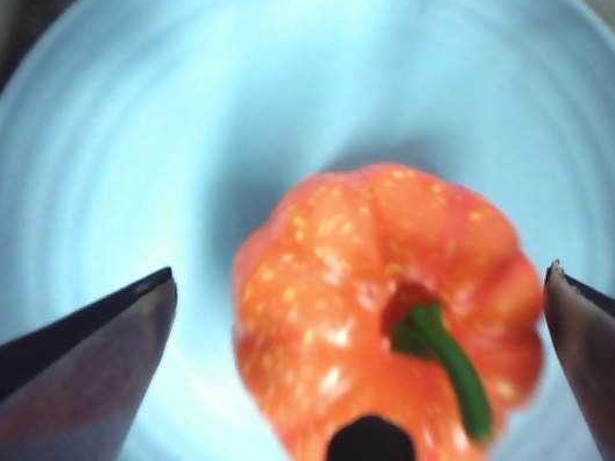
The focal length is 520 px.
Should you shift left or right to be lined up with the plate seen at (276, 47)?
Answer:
From what I can see, left.
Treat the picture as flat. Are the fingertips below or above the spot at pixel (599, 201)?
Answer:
In the picture, the fingertips are below the spot at pixel (599, 201).
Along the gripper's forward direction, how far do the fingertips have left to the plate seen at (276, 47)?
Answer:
5.4cm from the fingertips.
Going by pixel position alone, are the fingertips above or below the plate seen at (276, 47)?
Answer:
The fingertips appear below the plate seen at (276, 47) in the photo.
